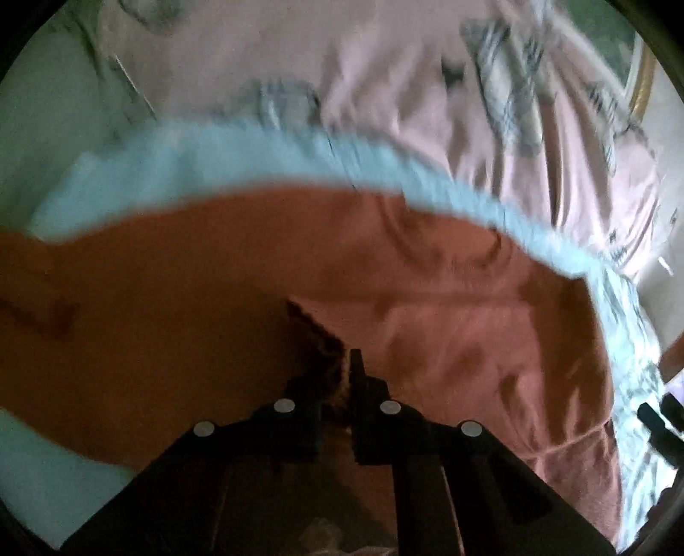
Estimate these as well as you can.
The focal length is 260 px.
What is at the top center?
Pink fabric with grey-blue patterned patches
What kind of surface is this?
A bed or similar soft, cloth-covered surface
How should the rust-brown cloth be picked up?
Pinch a raised fold and lift gently
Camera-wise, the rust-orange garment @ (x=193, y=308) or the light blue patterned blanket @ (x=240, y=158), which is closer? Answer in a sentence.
The rust-orange garment is in front.
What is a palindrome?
A palindrome is a word or phrase that reads the same forwards and backwards.
